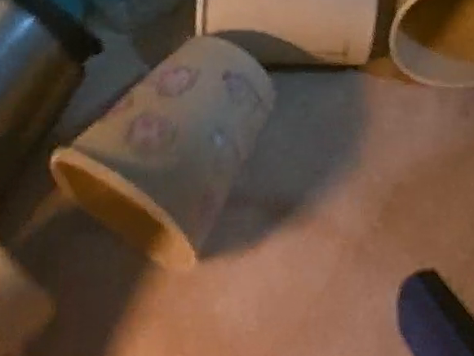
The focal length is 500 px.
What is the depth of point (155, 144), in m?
0.177
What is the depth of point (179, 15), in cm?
29.9
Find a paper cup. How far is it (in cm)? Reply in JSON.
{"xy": [156, 165], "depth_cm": 17.3}
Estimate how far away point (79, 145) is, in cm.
18.0
